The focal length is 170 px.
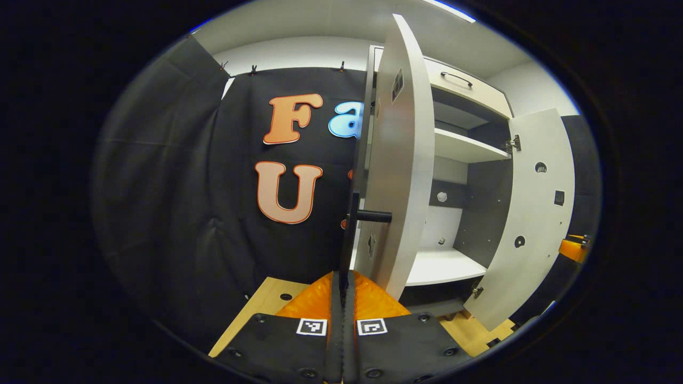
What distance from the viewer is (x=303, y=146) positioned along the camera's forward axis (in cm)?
77.9

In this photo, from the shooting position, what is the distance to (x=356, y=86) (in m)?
0.75

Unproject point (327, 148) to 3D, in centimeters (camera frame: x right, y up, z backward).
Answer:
(-5.9, 24.8, -77.7)

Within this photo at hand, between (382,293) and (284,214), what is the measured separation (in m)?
0.78

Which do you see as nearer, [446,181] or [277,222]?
[446,181]

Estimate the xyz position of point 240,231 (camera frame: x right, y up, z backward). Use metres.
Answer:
(-0.568, -0.239, -0.832)

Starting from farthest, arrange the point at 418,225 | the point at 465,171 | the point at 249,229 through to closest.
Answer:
the point at 249,229 > the point at 465,171 > the point at 418,225

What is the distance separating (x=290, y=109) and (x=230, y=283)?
4.015ft

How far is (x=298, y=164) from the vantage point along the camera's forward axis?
78.8 cm

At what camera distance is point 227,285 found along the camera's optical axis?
74.1 centimetres

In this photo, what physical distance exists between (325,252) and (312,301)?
788mm

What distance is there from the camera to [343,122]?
76.1 centimetres

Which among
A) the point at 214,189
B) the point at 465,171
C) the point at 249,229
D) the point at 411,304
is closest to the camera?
the point at 411,304

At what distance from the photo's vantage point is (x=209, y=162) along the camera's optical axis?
69.8cm

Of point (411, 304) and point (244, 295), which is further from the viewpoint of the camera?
point (244, 295)

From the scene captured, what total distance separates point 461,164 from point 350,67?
0.86 metres

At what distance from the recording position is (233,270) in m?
0.81

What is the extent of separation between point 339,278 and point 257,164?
82.5 centimetres

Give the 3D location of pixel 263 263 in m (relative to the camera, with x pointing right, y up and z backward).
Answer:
(-0.449, -0.454, -0.851)

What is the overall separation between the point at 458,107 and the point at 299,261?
1070 mm

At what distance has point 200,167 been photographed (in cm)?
63.4

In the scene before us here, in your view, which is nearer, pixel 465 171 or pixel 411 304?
pixel 411 304

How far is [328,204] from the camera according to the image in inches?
31.60
